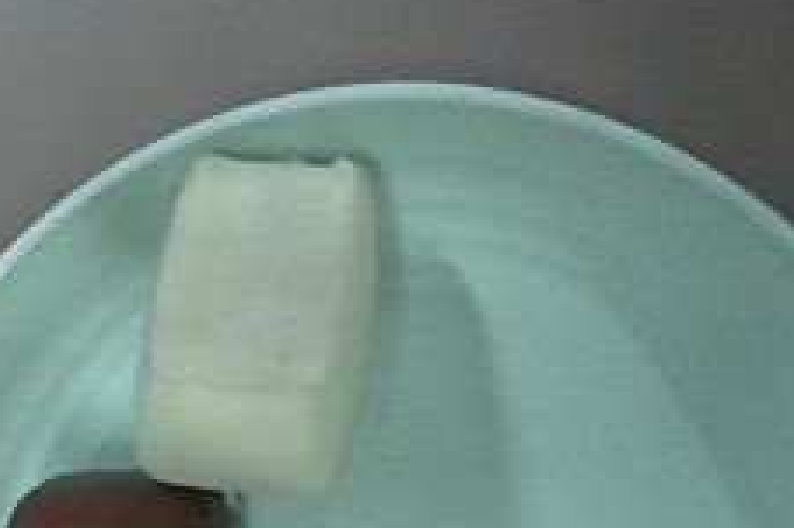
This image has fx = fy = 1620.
Am I right that the white bun is wider than 80mm? Don't guess: give missing if it isn't shown.
no
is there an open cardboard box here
no
